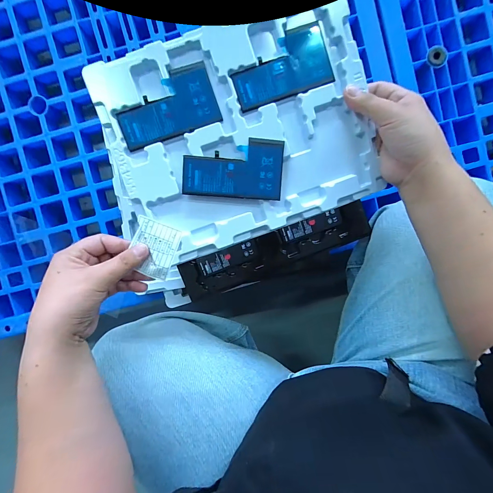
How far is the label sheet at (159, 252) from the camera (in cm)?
28.8
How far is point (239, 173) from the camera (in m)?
0.281
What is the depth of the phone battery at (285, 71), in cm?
28.2
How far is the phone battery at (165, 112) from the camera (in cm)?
28.0
